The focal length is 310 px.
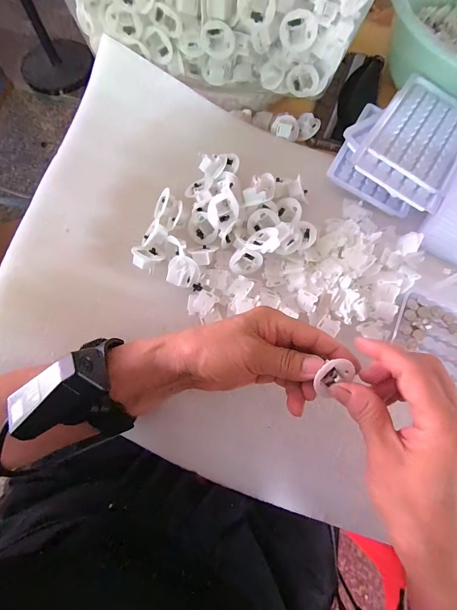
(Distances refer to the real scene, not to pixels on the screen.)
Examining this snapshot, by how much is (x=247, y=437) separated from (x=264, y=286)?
0.474ft

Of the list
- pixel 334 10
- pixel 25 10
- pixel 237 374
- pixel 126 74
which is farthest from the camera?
pixel 25 10

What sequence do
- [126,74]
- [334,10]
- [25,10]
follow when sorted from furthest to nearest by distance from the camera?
[25,10] → [126,74] → [334,10]

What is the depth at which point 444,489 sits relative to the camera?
16.6 cm

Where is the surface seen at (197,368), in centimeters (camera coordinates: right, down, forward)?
(-2.3, 4.8, 23.1)

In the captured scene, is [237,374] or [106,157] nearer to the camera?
[237,374]

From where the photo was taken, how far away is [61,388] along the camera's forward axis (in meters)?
0.190

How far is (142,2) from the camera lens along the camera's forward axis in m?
0.273

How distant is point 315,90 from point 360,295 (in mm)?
225

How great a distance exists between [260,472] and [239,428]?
0.041 meters

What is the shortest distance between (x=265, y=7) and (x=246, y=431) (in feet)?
1.214

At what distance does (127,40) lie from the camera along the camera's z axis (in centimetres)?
30.4

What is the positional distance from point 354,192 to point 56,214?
315mm

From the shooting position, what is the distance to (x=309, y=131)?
1.220ft

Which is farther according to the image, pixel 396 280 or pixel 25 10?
pixel 25 10

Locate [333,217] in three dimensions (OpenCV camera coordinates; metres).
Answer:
(0.116, -0.097, 0.341)

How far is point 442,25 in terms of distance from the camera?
1.433 ft

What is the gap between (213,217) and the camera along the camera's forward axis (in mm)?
298

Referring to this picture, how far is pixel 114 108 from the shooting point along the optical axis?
0.316 metres

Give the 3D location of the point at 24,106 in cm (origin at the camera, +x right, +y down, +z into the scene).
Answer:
(-88.2, -85.8, 132.7)

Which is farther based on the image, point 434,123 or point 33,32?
point 33,32

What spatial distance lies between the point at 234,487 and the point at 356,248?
253mm

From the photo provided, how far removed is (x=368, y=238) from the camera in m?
0.318
